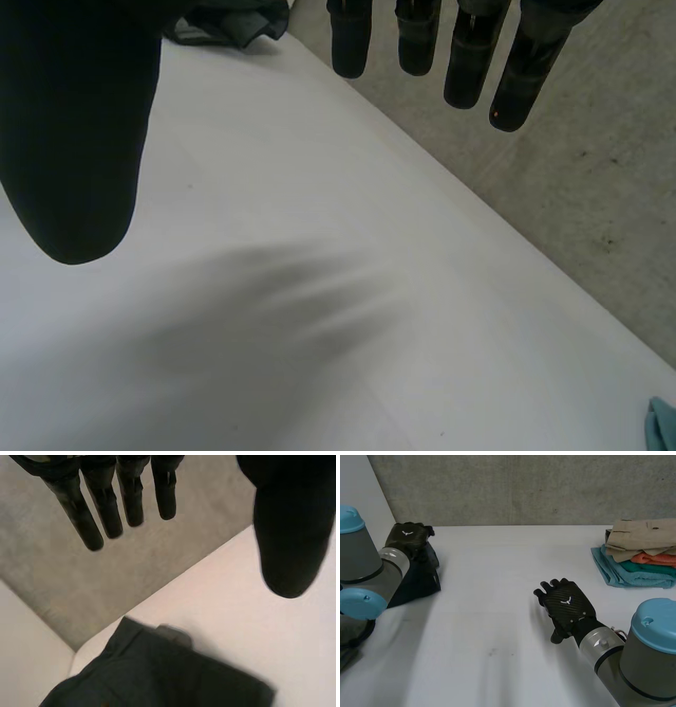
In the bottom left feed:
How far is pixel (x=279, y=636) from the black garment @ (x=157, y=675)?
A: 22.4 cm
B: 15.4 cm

B: 15.4 cm

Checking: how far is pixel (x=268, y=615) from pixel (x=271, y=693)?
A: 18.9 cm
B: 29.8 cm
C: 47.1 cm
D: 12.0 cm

D: 12.0 cm

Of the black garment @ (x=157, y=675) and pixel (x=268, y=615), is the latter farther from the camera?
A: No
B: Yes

B: Yes

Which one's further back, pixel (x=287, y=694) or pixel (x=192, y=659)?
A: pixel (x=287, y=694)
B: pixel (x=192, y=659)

B: pixel (x=192, y=659)

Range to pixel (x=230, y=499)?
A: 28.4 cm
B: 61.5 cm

B: 61.5 cm

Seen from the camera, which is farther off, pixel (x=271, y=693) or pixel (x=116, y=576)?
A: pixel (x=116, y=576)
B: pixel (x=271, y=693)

A: pixel (x=116, y=576)

